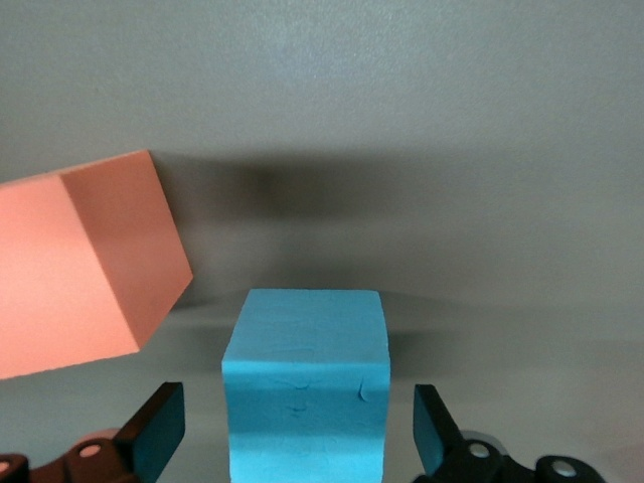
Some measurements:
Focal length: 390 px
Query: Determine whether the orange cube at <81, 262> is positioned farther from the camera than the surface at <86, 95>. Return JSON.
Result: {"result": false}
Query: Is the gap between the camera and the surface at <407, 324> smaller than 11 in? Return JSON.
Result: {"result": true}
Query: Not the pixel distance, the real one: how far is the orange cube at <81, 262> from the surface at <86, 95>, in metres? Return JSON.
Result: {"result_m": 0.081}
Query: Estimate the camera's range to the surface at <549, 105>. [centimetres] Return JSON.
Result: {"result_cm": 16.1}
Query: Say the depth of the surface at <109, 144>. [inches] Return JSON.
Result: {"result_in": 6.5}
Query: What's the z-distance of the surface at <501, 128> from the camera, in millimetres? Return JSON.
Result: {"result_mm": 164}
